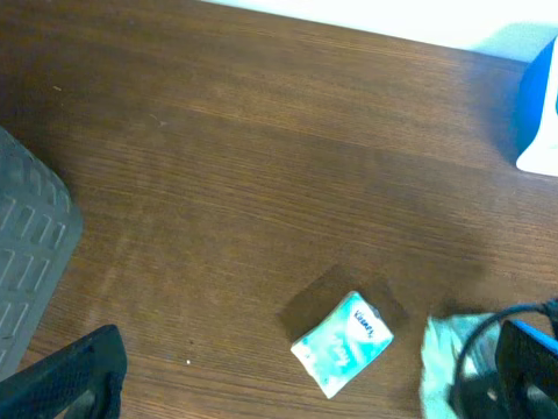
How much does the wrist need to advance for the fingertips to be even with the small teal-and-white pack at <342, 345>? 0.164 meters
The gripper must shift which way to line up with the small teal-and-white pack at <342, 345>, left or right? Right
